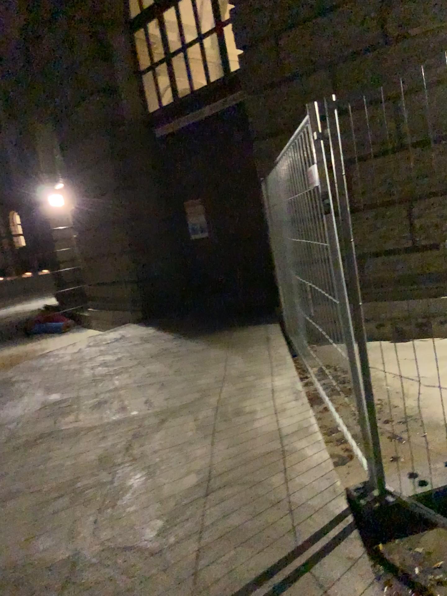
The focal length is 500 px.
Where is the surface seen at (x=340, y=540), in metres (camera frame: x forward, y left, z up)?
(2.16, -0.51, -1.08)

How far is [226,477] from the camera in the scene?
2.79m

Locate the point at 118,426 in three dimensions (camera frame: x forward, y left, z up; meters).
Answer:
(3.76, 0.79, -1.02)

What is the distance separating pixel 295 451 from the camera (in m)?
2.95

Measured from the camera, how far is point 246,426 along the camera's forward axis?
339 centimetres

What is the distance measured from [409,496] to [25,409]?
350 cm

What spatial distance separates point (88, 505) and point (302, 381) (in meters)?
1.92

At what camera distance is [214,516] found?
2.45 metres

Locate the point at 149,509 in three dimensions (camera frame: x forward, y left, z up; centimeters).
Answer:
(262, 39, -115)

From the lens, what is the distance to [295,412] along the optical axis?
350 centimetres

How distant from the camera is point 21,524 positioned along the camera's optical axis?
271 cm

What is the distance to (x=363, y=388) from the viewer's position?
2.31 metres

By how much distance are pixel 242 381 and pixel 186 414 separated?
69 centimetres

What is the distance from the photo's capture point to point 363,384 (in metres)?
2.31

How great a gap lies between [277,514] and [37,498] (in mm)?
1479

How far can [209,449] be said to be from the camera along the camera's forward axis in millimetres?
3143
